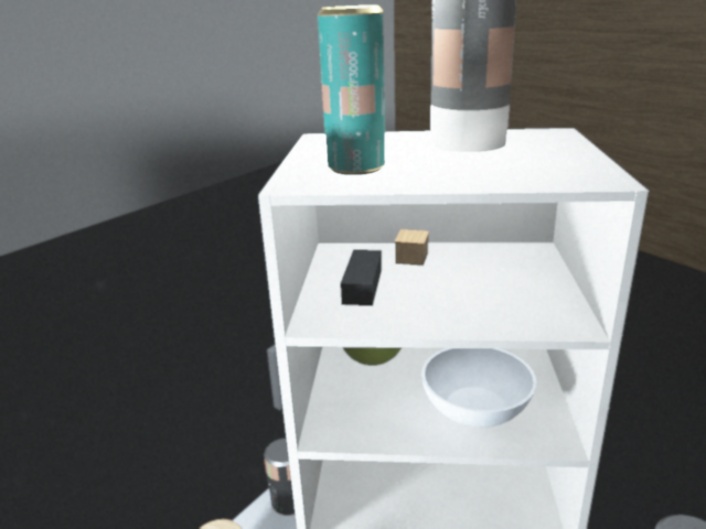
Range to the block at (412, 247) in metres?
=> Relative to the camera, the block at (412, 247) sits at a depth of 0.636 meters.
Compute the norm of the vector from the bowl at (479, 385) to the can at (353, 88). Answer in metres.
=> Straight-line distance, the bowl at (479, 385) to the can at (353, 88): 0.363 meters.
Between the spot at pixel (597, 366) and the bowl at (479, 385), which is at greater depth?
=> Out of the spot at pixel (597, 366) and the bowl at (479, 385), the one further from the camera is the bowl at (479, 385).
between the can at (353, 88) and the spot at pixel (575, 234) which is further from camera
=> Between the can at (353, 88) and the spot at pixel (575, 234), the more distant from the lens is the spot at pixel (575, 234).
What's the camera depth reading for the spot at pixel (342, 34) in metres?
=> Looking through the camera, the spot at pixel (342, 34) is about 0.451 meters away.
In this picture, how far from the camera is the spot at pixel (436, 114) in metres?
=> The spot at pixel (436, 114) appears at a camera distance of 0.564 meters.
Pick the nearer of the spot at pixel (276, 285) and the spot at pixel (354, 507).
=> The spot at pixel (276, 285) and the spot at pixel (354, 507) differ in depth, and the closer of them is the spot at pixel (276, 285).
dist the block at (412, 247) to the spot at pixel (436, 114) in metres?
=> The vector from the block at (412, 247) to the spot at pixel (436, 114) has a length of 0.148 meters.
